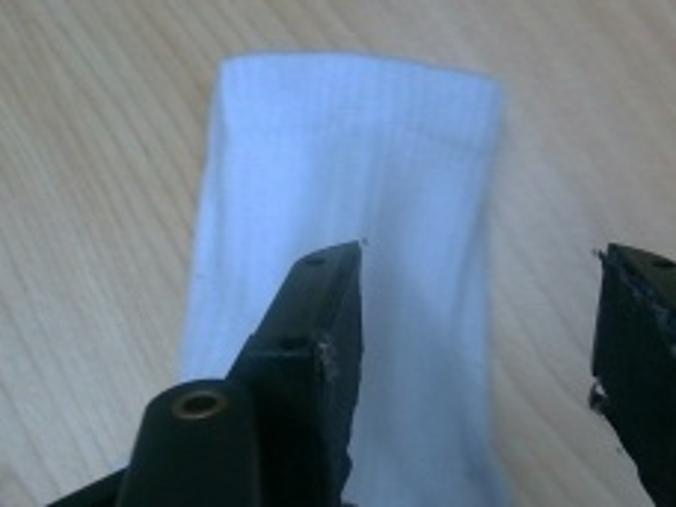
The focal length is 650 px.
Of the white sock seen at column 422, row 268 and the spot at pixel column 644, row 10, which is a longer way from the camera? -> the spot at pixel column 644, row 10
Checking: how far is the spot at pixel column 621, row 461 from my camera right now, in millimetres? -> 142 mm
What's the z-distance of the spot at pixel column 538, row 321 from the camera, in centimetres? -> 15.5 cm
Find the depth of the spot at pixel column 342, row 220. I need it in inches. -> 6.4 in
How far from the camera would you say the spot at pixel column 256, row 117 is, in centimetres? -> 17.5 cm
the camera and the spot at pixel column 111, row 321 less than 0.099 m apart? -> no
